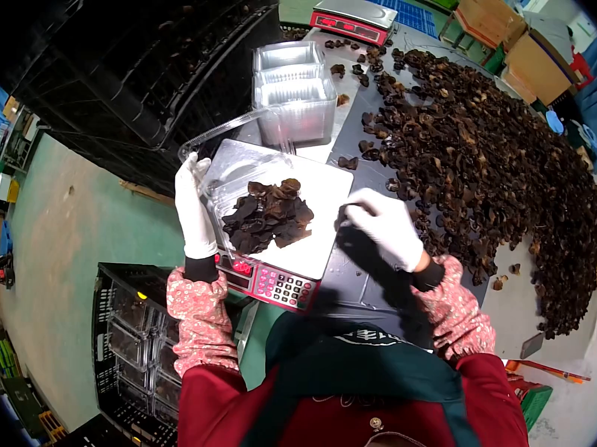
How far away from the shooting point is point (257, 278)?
455mm

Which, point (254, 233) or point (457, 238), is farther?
point (457, 238)

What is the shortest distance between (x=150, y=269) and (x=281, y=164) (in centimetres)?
58.2

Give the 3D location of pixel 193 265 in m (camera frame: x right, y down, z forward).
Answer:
(-0.157, 0.062, 0.313)

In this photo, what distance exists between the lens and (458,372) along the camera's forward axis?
0.616 ft

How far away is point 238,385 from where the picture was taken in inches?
10.36

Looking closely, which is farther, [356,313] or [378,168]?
[378,168]

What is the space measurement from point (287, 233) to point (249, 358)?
1159 millimetres

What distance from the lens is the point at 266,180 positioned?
443 millimetres

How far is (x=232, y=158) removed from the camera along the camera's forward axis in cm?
44.9

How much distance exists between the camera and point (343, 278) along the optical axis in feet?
1.658

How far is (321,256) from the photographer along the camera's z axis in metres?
0.416

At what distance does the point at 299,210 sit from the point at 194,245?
19.1 cm

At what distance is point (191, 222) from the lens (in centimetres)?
30.1

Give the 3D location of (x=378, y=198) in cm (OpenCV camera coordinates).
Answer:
(11.2, -3.5, 30.7)

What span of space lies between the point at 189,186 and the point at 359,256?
0.387 meters

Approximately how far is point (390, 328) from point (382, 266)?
0.499ft

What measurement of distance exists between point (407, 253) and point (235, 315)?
1.859 feet

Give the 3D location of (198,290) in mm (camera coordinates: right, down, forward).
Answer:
(-146, 95, 297)

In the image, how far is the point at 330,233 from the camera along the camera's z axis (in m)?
0.422
